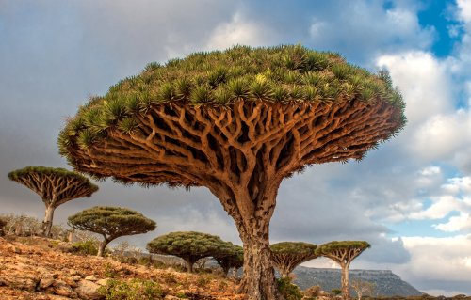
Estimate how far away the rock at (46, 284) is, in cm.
1082.8
